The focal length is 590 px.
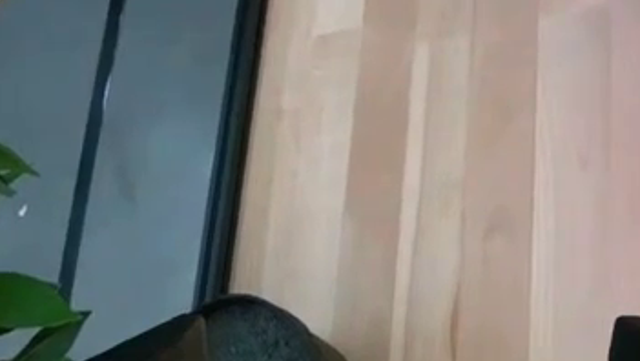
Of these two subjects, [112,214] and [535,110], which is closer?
[535,110]

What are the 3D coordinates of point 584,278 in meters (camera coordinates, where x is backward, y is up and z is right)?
(-0.358, -0.061, 0.165)

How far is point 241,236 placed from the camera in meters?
0.49

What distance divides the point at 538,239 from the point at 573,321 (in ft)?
0.19

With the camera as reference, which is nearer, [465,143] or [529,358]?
[529,358]

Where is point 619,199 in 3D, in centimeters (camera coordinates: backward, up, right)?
(-36.5, -1.2, 18.8)

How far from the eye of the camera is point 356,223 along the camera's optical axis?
44.6 cm

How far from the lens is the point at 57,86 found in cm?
216.4

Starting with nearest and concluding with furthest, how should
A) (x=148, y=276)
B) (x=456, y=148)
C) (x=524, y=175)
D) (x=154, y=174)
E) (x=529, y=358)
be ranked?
1. (x=529, y=358)
2. (x=524, y=175)
3. (x=456, y=148)
4. (x=148, y=276)
5. (x=154, y=174)

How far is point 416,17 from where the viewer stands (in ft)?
1.59

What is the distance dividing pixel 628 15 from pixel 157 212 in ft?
4.97

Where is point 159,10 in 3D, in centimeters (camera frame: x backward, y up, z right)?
(-204.3, 56.1, -53.2)

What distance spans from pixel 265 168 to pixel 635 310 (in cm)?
29.9

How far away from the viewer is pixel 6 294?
7.10 inches

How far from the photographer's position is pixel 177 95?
1865 mm

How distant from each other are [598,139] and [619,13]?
0.301 ft

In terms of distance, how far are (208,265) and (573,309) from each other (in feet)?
0.90

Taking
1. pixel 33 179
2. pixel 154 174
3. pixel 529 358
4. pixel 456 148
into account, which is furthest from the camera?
pixel 33 179

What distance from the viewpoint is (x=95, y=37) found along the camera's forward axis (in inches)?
84.81

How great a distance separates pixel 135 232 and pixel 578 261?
5.121 feet

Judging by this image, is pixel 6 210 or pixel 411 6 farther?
pixel 6 210

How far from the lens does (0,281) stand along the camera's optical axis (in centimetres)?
18.1

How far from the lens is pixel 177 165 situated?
5.803 ft
